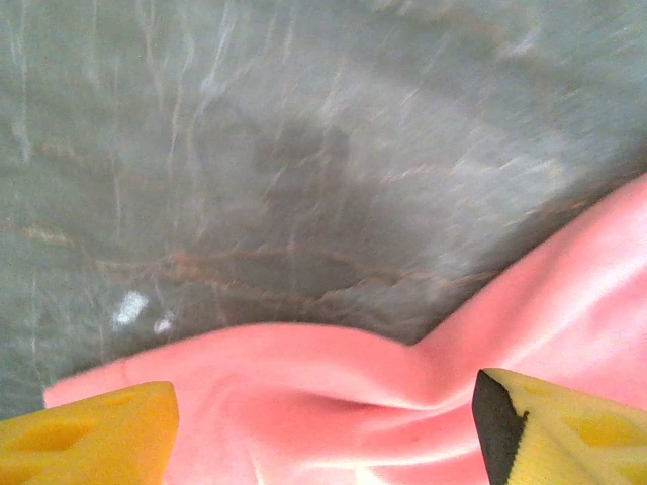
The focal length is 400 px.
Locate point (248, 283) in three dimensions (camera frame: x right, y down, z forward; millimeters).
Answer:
(-23, 13, 129)

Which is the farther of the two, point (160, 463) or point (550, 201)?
point (550, 201)

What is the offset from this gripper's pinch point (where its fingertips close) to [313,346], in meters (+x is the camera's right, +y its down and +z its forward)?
(-0.003, -0.001, 0.036)

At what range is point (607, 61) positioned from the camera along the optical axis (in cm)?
12.0

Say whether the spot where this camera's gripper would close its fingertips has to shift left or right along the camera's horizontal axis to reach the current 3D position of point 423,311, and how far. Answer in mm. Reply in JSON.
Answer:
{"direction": "right", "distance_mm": 34}

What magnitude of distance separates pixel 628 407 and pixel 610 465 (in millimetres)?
21

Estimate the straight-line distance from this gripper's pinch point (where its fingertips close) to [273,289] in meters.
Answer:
0.04

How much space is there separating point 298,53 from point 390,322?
0.09 metres

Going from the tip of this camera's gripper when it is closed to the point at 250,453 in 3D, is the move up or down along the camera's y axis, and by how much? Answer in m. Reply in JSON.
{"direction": "down", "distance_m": 0.037}

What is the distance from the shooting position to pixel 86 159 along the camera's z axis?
0.392ft

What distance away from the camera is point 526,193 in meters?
0.13

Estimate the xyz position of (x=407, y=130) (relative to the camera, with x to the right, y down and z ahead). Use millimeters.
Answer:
(27, -35, 122)

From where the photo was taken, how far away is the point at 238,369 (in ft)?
0.42

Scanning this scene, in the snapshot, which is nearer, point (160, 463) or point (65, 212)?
point (160, 463)

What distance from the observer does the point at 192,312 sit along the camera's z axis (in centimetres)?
13.0

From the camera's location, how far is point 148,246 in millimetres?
125

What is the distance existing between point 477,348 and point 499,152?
0.206ft

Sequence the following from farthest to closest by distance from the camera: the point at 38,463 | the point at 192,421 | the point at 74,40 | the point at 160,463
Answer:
the point at 192,421 > the point at 74,40 > the point at 160,463 > the point at 38,463

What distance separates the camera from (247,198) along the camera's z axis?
0.12 metres

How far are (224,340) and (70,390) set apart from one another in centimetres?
5.5

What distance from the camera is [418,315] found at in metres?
0.13

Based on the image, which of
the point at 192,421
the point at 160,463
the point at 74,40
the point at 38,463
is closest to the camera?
the point at 38,463

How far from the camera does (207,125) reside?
0.391 feet

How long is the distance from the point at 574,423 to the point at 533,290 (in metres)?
0.06

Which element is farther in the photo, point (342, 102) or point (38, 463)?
point (342, 102)

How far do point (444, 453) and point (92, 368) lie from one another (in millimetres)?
122

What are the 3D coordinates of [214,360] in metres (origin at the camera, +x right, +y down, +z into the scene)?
(-0.034, 0.038, 0.129)
